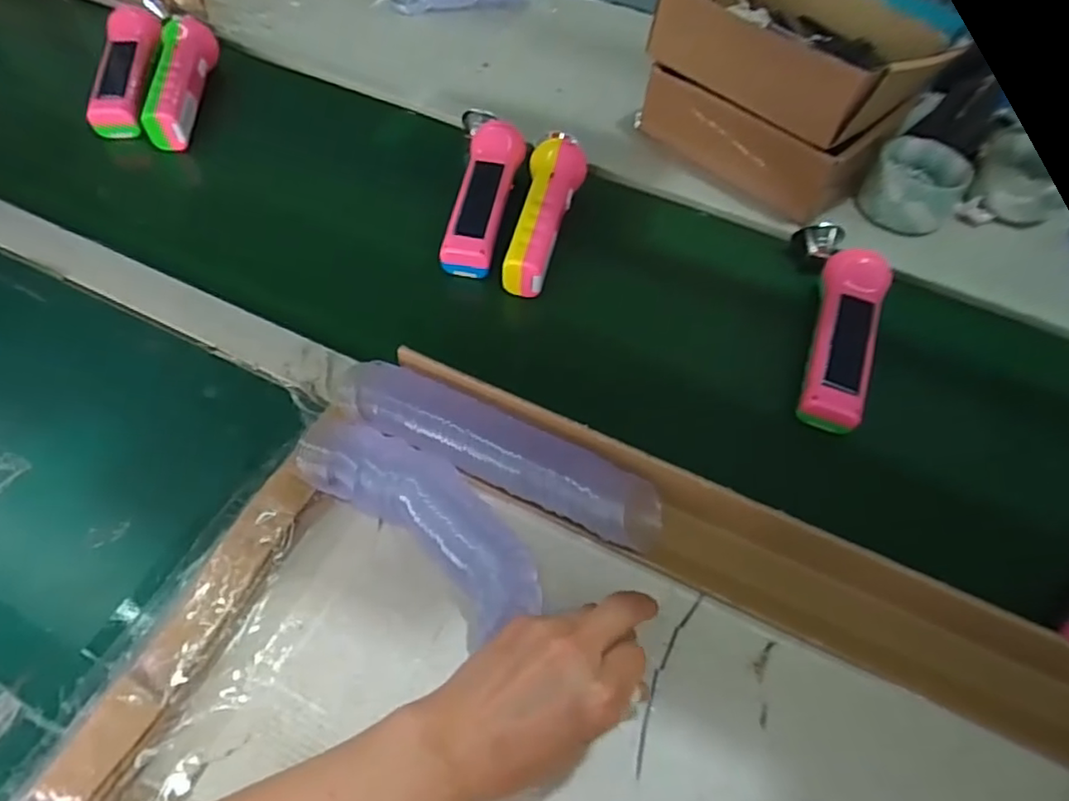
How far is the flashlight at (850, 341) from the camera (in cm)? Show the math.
Opposite edges: (862, 248), (824, 429)
True size ~ 14.5 cm
Size in pixels = sqrt((862 - 824)**2 + (429 - 248)**2) = 185 px
Focal length ~ 630 px
Distance from the camera = focal length * true size / size in pixels = 630 * 14.5 / 185 = 49.4 cm
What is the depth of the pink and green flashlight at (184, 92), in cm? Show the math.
Opposite edges: (197, 19), (164, 151)
True size ~ 13.8 cm
Size in pixels = sqrt((197 - 164)**2 + (151 - 19)**2) = 136 px
Distance from the camera = focal length * true size / size in pixels = 630 * 13.8 / 136 = 63.9 cm
